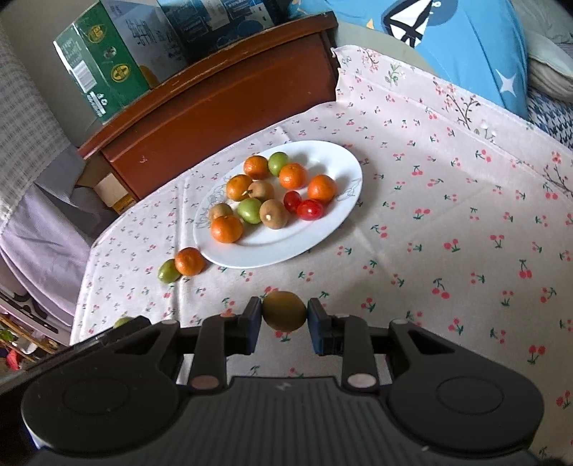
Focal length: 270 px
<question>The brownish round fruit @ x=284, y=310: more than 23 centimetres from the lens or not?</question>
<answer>no</answer>
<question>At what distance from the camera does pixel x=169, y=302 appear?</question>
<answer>~27 centimetres</answer>
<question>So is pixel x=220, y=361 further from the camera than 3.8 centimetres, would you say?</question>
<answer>yes</answer>
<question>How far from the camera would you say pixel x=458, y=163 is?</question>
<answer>~23 centimetres</answer>
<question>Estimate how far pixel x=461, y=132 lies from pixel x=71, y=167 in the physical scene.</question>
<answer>~82 centimetres</answer>
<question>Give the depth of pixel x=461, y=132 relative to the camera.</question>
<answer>~21 centimetres</answer>
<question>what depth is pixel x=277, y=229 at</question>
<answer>~27 centimetres</answer>
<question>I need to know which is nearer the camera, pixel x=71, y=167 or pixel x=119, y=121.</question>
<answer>pixel x=119, y=121</answer>
